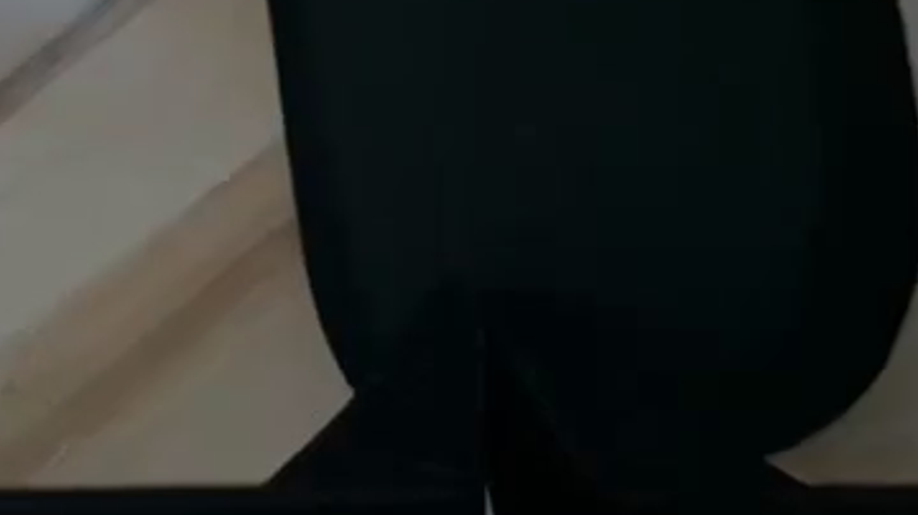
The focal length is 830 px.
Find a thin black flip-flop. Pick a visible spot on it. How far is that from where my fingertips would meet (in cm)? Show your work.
Where the fingertips would meet: at (475, 328), depth: about 11.0 cm
Thin black flip-flop: at (600, 90), depth: about 12.0 cm
Ahead = object depth - fingertip depth = 12.0 - 11.0 = 1.0 cm
Right of the fingertips: about 1.9 cm
Down from the fingertips: about -3.3 cm
Straight-line distance = sqrt(ahead^2 + right^2 + down^2) = sqrt(1.0^2 + 1.9^2 + (-3.3)^2) = 3.9 cm
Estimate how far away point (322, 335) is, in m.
0.141
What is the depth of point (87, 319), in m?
0.163
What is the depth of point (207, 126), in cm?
15.8
